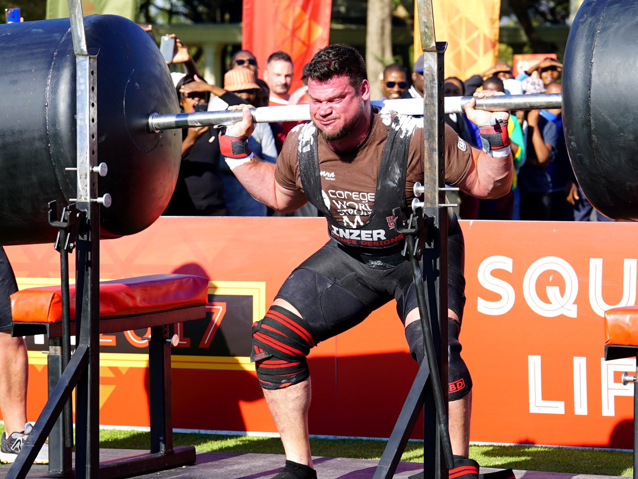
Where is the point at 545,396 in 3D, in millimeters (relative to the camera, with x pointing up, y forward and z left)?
(-770, 5449, -1113)

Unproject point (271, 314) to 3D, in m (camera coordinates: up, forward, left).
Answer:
(-0.30, 4.43, 0.19)

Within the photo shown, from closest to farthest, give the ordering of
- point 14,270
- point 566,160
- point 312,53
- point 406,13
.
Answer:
point 14,270, point 566,160, point 312,53, point 406,13

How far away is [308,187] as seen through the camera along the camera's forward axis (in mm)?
4316

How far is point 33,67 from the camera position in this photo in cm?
395

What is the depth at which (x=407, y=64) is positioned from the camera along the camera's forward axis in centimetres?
2857

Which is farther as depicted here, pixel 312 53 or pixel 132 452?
pixel 312 53

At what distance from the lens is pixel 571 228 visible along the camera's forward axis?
5407 millimetres

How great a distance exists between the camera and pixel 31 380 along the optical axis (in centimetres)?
625

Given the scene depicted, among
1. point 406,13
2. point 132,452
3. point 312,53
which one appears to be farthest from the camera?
point 406,13

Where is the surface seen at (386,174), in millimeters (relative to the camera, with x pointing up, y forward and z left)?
(240, 4114, -248)

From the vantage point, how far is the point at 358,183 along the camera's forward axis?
164 inches

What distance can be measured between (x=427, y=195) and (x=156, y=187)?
1.22 m

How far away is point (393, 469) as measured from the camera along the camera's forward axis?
3503 mm

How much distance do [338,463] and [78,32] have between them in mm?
2239

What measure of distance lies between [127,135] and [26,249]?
2352 mm

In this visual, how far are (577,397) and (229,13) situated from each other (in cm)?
2732

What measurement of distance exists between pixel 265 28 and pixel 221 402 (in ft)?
22.4

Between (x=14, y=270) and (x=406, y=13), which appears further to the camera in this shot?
(x=406, y=13)

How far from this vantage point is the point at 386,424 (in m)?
5.73

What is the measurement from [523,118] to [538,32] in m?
18.6

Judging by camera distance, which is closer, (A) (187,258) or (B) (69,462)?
(B) (69,462)

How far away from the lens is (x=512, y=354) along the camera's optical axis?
5.50 m
